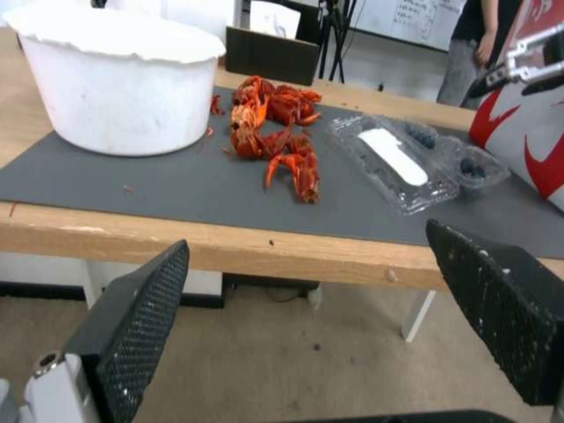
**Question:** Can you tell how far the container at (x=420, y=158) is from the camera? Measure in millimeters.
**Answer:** 406 millimeters

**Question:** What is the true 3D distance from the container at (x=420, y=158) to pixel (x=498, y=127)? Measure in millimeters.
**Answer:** 296 millimeters

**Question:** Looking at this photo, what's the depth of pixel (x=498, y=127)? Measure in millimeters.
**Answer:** 569 millimeters

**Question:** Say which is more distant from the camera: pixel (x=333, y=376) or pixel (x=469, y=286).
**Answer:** Pixel (x=333, y=376)

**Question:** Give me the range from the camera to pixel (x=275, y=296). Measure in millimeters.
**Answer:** 1302 millimeters

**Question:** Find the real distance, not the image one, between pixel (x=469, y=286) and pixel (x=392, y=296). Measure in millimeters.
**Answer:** 1456 millimeters

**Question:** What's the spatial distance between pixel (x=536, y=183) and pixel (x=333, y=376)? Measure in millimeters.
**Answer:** 815 millimeters

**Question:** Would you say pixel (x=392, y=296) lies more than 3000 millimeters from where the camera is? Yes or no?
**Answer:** No

